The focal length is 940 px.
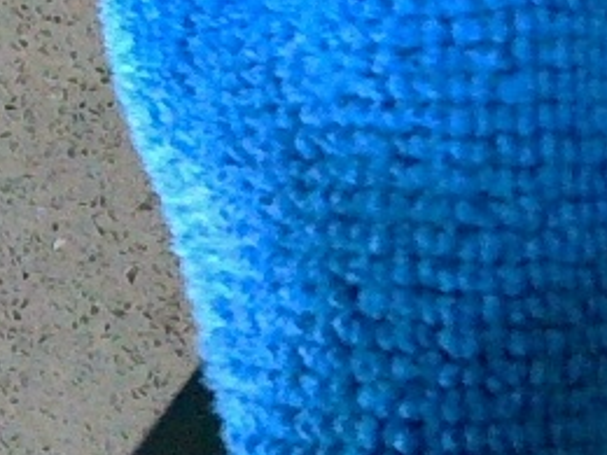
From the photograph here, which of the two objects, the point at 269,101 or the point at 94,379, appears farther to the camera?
the point at 94,379

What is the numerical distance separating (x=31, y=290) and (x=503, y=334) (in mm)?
218

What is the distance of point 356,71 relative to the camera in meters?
0.064

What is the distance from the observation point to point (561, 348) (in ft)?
0.216

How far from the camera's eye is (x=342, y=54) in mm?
64

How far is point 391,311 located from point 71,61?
21.6 cm

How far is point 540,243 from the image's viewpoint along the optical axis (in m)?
0.065

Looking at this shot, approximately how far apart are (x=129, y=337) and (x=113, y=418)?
0.073 feet

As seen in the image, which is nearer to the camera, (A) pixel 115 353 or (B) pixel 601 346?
(B) pixel 601 346

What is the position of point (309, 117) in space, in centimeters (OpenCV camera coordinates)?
(0.0, -0.8, 6.5)

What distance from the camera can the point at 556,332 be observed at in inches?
2.59

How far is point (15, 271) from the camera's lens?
0.868 ft

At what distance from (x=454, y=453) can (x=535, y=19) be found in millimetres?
30

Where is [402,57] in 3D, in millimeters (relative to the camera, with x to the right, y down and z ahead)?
(7, -12, 63)

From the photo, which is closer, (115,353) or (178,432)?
(178,432)

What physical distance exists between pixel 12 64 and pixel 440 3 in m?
0.224

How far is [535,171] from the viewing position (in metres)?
0.065

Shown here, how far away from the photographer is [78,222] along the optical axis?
261 mm

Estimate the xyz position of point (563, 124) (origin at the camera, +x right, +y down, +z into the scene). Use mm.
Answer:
(18, -7, 65)

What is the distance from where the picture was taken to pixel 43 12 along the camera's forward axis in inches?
10.35
